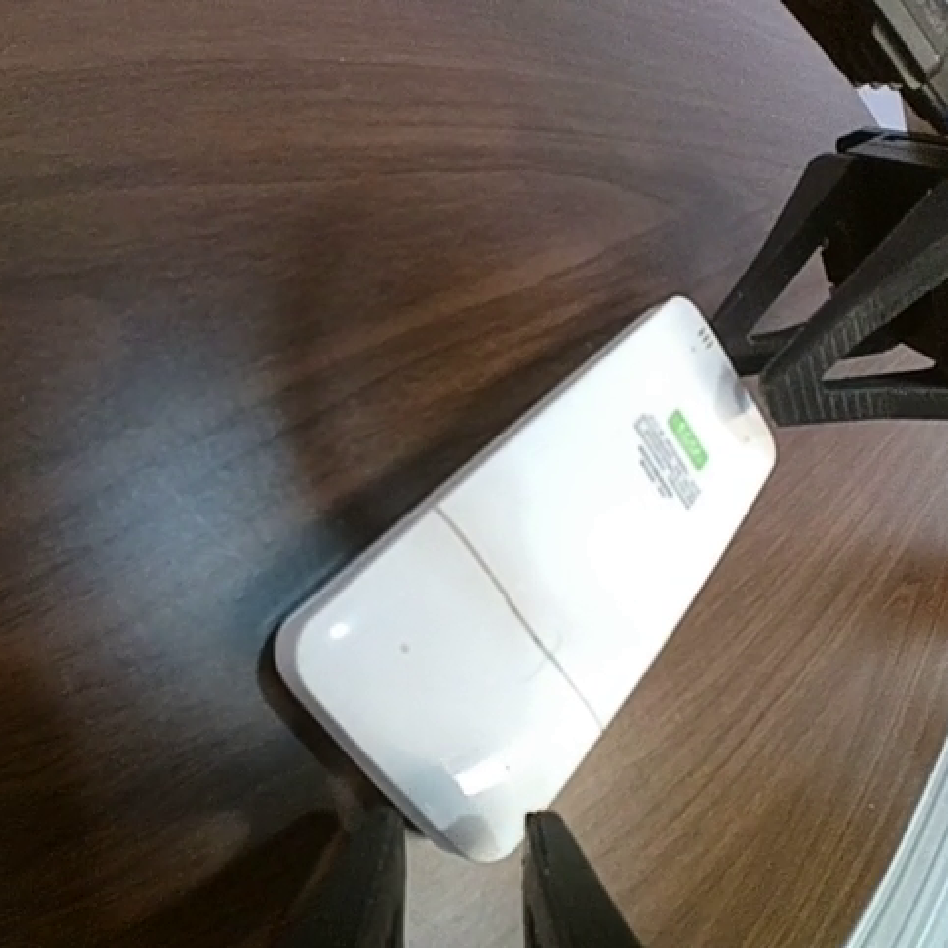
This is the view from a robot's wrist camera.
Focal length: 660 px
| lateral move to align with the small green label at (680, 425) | Right by 0.050 meters. |
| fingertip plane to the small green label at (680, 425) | 0.079 meters. |
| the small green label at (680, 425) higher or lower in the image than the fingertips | Higher. |
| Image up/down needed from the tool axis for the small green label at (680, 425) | Up. |
